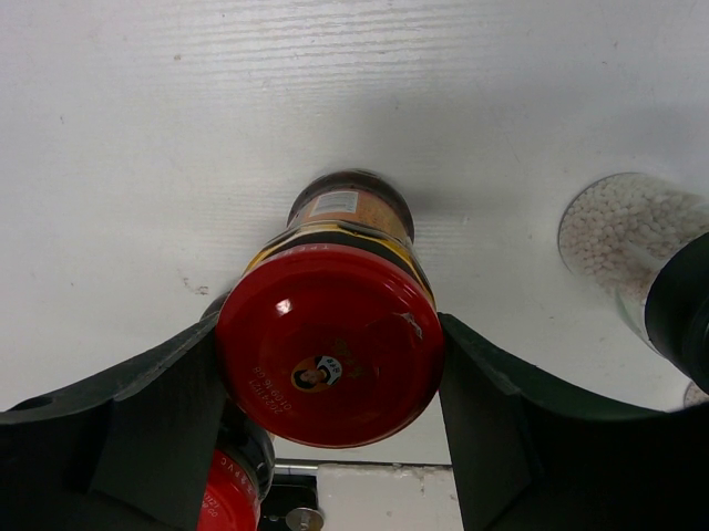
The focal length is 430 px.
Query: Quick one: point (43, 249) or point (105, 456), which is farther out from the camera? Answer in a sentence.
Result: As for point (105, 456) and point (43, 249), the farther away is point (43, 249).
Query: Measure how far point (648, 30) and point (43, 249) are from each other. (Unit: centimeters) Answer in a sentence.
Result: The 3D distance between point (648, 30) and point (43, 249) comes to 34.6 cm.
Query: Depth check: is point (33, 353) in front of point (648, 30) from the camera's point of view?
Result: No
